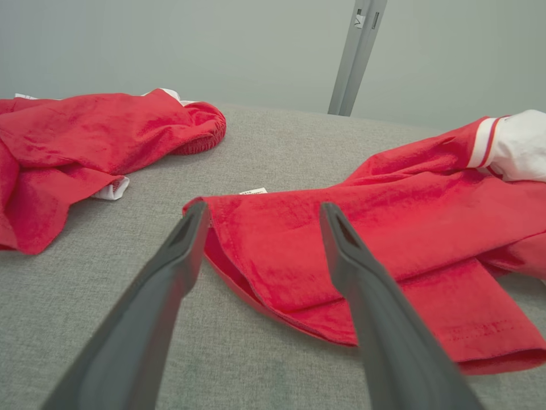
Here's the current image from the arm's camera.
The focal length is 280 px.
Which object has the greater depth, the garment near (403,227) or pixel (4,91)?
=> pixel (4,91)
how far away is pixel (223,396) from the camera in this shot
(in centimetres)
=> about 15.1 centimetres
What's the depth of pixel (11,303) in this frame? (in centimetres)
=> about 16.1 centimetres
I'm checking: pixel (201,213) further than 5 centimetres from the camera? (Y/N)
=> Y
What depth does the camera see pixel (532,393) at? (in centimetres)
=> about 17.4 centimetres
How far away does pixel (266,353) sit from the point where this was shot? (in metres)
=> about 0.168 metres
